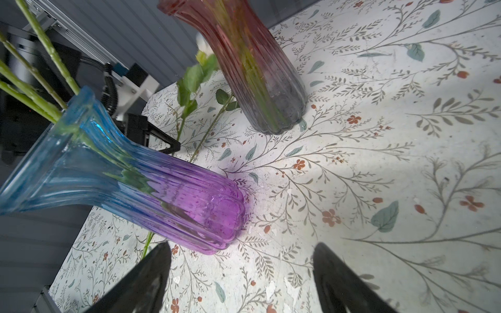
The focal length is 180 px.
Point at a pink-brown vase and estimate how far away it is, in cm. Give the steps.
Location: (260, 73)
Endpoints: (220, 67), (267, 30)
Span in the image = sqrt((267 - 220)^2 + (67 - 30)^2) = 60 px
Actual span ≈ 6.9 cm
Distance = focal length * actual span / span in the image = 180 * 6.9 / 60 = 20.7 cm
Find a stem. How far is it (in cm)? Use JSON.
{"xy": [44, 39], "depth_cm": 12.1}
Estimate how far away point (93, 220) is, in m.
0.545
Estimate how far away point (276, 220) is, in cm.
23.2
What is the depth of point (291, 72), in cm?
23.8
